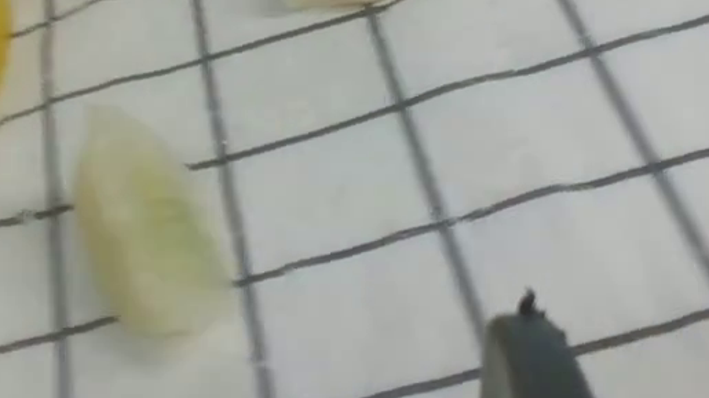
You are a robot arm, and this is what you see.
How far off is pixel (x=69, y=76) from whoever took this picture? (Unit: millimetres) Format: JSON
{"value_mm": 366}
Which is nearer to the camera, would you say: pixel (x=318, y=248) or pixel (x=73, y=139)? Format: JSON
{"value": "pixel (x=318, y=248)"}
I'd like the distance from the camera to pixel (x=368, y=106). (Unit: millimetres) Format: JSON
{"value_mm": 327}
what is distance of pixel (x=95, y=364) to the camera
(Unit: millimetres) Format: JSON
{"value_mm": 296}
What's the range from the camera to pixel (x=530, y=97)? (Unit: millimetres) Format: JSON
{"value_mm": 315}
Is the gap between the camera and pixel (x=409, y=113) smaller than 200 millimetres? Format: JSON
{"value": false}
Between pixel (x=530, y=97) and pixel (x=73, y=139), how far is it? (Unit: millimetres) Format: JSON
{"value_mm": 127}
